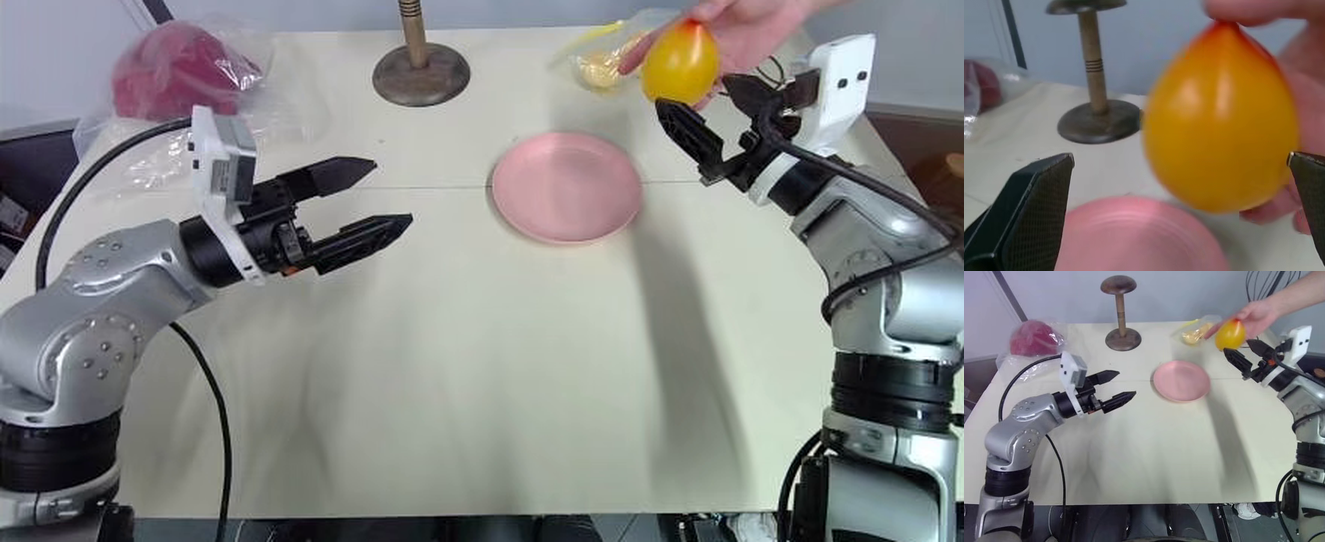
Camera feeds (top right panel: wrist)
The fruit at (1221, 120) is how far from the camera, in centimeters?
I'd say 10.5 centimeters.
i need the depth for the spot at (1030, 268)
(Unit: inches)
I'd estimate 2.6 inches.
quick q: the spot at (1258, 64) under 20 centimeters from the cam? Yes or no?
yes
